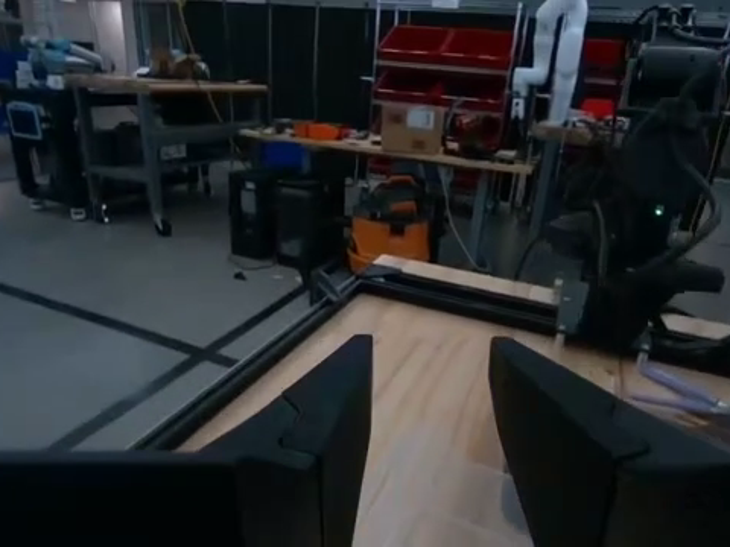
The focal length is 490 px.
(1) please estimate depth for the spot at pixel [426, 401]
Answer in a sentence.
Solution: The scene depth at the spot at pixel [426, 401] is 20.7 inches.
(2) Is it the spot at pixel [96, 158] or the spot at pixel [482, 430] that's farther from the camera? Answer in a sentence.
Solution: Looking at the spot at pixel [96, 158] and the spot at pixel [482, 430], the one further back is the spot at pixel [96, 158].
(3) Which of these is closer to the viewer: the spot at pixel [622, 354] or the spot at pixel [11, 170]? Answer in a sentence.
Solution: Of the spot at pixel [622, 354] and the spot at pixel [11, 170], nearest the camera position is the spot at pixel [622, 354].
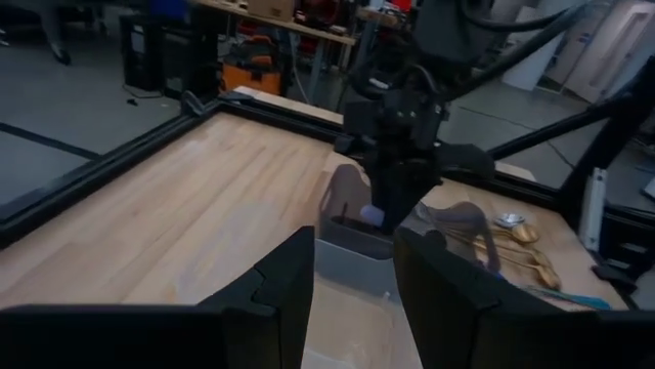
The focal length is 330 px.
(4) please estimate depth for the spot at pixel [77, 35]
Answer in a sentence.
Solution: The scene depth at the spot at pixel [77, 35] is 136.1 inches.
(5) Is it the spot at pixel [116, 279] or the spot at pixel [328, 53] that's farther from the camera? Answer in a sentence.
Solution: Looking at the spot at pixel [116, 279] and the spot at pixel [328, 53], the one further back is the spot at pixel [328, 53].
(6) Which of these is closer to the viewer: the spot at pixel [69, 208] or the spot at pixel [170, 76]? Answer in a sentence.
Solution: Of the spot at pixel [69, 208] and the spot at pixel [170, 76], nearest the camera position is the spot at pixel [69, 208].
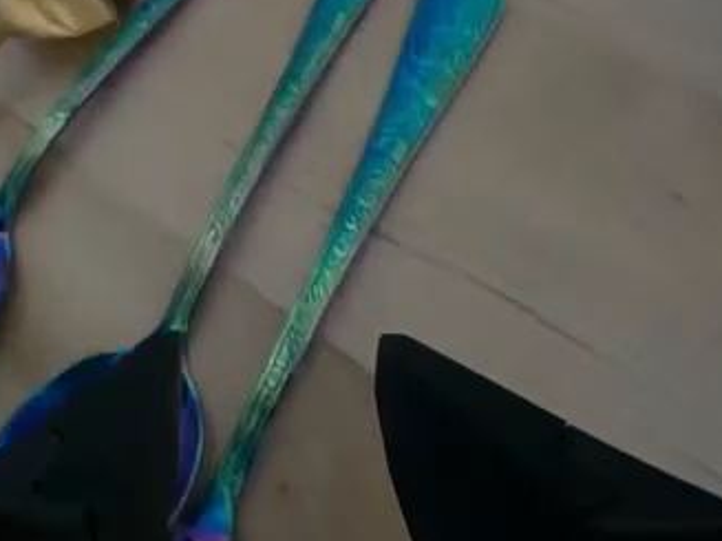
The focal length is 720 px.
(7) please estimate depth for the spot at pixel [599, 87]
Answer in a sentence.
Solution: The scene depth at the spot at pixel [599, 87] is 6.6 inches.
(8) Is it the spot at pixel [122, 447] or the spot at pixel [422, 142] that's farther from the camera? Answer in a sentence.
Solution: Looking at the spot at pixel [122, 447] and the spot at pixel [422, 142], the one further back is the spot at pixel [422, 142].
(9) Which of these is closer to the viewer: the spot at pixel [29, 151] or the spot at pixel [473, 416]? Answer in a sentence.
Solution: Of the spot at pixel [29, 151] and the spot at pixel [473, 416], nearest the camera position is the spot at pixel [473, 416].
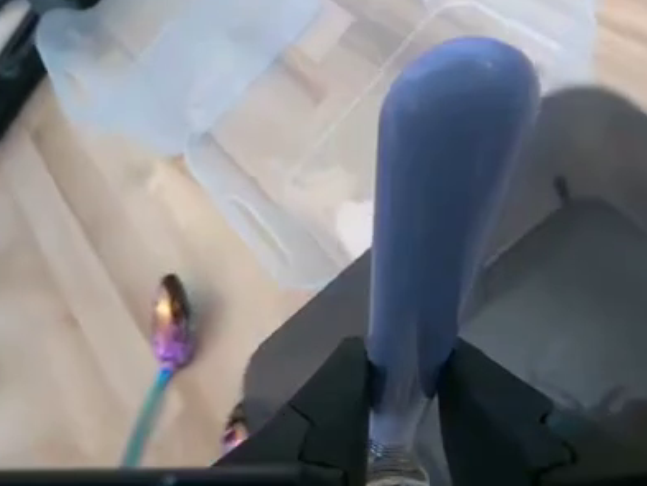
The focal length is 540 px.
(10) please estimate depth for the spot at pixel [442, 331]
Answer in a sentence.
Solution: The scene depth at the spot at pixel [442, 331] is 3.5 inches.
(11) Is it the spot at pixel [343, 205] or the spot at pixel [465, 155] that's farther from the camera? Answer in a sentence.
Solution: Looking at the spot at pixel [343, 205] and the spot at pixel [465, 155], the one further back is the spot at pixel [343, 205].
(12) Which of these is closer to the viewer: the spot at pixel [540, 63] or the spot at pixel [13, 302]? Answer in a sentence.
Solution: Of the spot at pixel [540, 63] and the spot at pixel [13, 302], nearest the camera position is the spot at pixel [540, 63].
